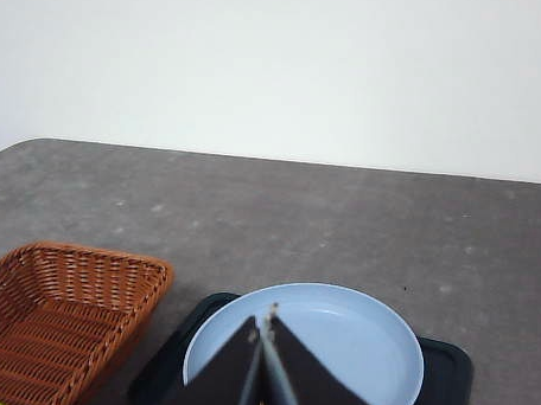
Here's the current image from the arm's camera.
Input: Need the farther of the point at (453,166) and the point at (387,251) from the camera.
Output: point at (453,166)
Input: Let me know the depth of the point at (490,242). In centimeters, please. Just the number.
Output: 62.1
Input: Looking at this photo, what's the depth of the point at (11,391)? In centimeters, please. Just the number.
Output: 45.8
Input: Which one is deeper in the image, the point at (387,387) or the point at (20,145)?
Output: point at (20,145)
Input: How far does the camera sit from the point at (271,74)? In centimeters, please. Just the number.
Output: 81.0
